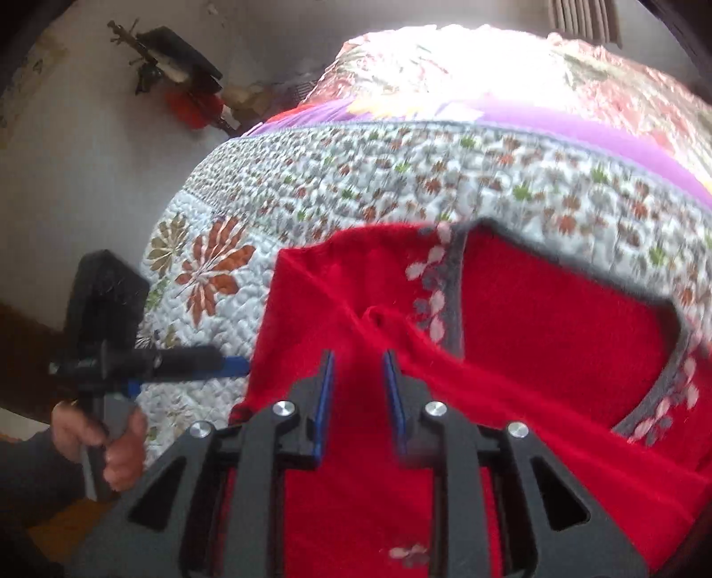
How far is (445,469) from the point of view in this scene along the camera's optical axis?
0.056 metres

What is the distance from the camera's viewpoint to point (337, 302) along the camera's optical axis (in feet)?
0.645

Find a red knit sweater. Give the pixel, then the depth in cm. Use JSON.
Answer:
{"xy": [556, 320], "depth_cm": 12.0}

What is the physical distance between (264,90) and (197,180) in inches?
80.15

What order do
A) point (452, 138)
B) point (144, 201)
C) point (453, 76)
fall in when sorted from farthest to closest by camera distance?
point (144, 201) → point (453, 76) → point (452, 138)

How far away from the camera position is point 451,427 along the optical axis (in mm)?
70

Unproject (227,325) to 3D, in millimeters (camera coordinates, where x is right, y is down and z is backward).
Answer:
(-151, 39, -290)

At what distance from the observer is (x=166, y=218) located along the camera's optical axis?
474mm

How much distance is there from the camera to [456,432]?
0.068 m

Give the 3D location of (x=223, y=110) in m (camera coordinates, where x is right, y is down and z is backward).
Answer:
(-1.023, -1.384, -1.556)

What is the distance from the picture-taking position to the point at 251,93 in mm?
1719

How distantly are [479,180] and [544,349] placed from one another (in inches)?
4.40

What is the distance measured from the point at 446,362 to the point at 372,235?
0.107 m

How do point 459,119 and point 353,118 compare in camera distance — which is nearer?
point 459,119

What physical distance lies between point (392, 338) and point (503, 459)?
0.113 meters

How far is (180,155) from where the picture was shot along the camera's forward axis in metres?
1.648

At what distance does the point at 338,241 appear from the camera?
0.722ft

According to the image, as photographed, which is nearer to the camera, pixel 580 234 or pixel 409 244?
pixel 580 234
